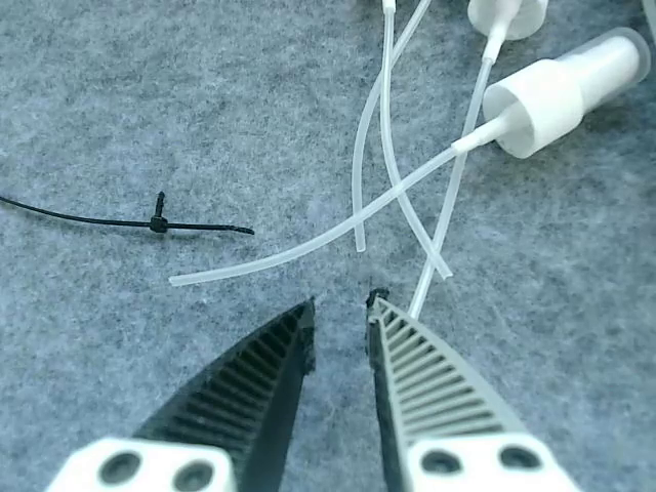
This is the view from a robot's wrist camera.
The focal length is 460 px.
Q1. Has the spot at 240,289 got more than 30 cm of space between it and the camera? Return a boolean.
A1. false

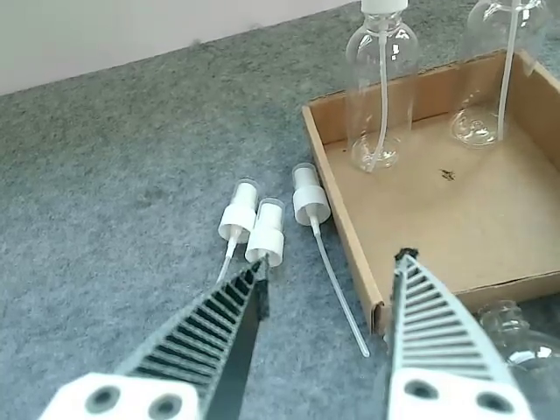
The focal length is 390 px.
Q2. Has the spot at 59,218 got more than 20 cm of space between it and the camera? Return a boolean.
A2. true

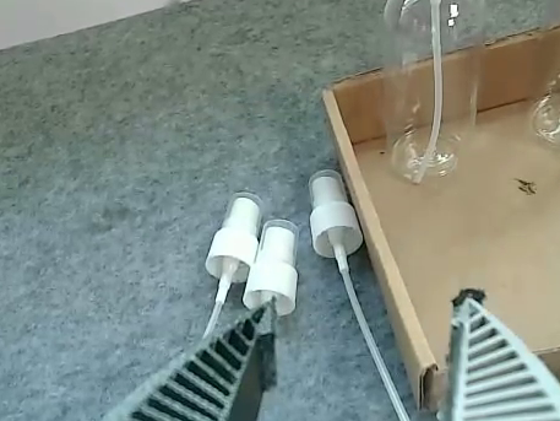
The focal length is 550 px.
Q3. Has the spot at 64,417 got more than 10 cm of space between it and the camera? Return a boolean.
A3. true

